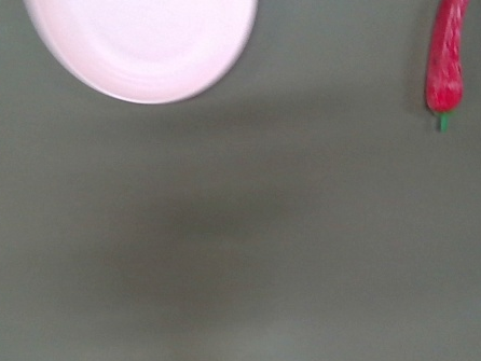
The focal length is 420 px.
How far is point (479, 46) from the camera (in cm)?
40.9
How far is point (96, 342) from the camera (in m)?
0.55
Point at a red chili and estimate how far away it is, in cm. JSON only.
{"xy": [444, 72], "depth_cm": 40.7}
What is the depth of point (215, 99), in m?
0.42
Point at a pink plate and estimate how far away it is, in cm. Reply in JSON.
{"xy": [150, 35], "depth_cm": 39.0}
